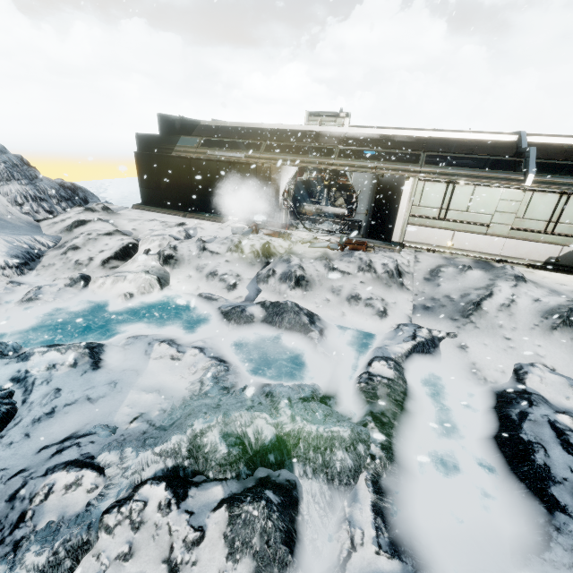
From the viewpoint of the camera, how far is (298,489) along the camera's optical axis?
4.24 m

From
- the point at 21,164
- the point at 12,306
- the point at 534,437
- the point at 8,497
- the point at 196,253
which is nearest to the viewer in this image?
the point at 8,497

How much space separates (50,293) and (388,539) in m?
10.5

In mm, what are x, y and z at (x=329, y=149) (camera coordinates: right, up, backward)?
(2707, 8690, -18234)

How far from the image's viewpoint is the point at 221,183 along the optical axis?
14383 mm

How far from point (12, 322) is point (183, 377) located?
5.49 meters

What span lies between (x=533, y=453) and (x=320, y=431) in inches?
139

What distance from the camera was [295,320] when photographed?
8.01 m

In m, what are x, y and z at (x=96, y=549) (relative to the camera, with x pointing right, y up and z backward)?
(-2.22, -3.06, -3.34)

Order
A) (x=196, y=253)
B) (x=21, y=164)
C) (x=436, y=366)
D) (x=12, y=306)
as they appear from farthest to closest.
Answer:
1. (x=21, y=164)
2. (x=196, y=253)
3. (x=12, y=306)
4. (x=436, y=366)

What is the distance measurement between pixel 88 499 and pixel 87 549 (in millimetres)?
609

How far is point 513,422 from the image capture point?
5.42 m

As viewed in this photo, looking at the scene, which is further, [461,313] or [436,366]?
[461,313]

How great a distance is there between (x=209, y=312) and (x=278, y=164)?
8045mm

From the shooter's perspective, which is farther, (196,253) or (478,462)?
(196,253)

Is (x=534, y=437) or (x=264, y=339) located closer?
(x=534, y=437)

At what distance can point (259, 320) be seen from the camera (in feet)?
27.0

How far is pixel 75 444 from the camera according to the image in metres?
4.49

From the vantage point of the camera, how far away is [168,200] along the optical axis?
52.2 feet

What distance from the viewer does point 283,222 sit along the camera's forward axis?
46.4 feet

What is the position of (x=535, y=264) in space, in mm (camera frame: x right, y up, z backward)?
(9614, 846, -11047)

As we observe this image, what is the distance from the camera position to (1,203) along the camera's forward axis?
1256cm

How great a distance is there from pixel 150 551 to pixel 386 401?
440 centimetres
